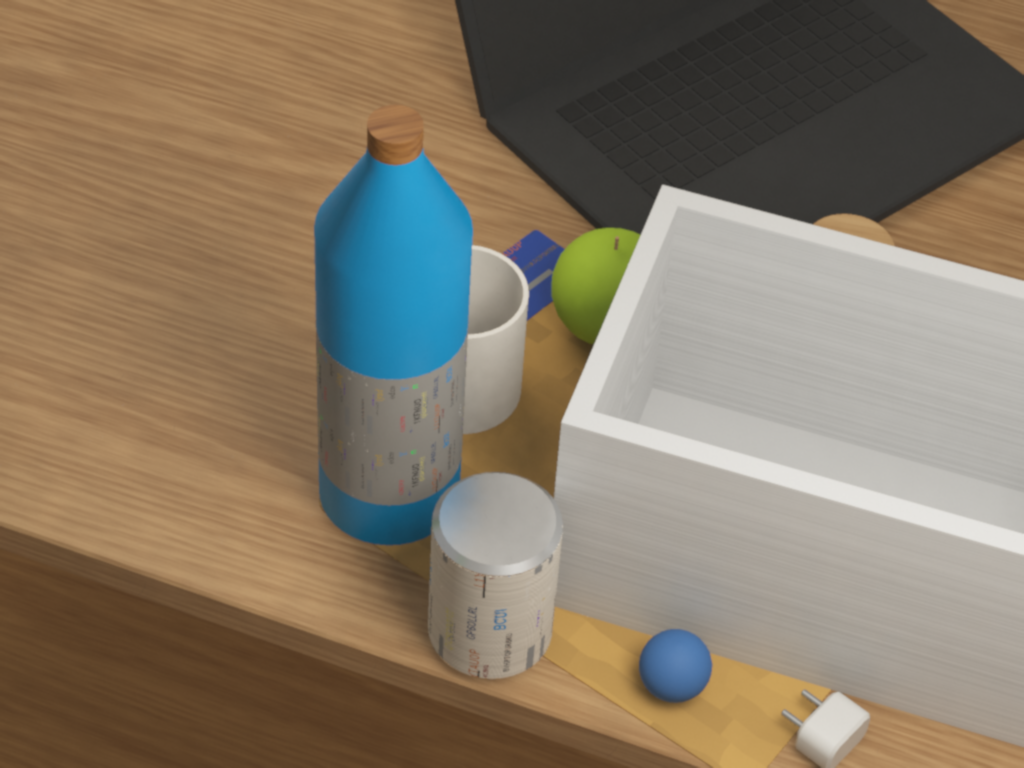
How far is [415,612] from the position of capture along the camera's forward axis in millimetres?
1483

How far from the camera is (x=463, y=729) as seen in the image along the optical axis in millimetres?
2212

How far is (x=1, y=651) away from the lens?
2243 millimetres

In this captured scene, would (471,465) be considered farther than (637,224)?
No

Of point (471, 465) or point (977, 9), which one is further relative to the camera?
point (977, 9)

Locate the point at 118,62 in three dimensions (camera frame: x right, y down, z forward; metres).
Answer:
(-0.286, -0.233, 1.790)

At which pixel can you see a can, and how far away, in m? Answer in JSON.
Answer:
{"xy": [493, 574], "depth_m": 1.370}

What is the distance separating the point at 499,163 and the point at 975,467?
0.409 meters

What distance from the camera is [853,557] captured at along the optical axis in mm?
1365

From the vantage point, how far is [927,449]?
156.1 cm

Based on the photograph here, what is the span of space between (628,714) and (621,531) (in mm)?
112

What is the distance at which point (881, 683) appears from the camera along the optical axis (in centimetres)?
143.9

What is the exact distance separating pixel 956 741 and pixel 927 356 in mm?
234

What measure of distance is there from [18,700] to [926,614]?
1.080 metres

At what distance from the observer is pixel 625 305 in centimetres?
142.2

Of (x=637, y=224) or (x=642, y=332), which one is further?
(x=637, y=224)

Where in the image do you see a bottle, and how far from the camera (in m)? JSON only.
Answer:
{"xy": [391, 336], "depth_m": 1.369}

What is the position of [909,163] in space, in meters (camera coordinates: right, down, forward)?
(0.280, -0.156, 1.741)

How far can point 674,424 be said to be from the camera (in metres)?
1.584
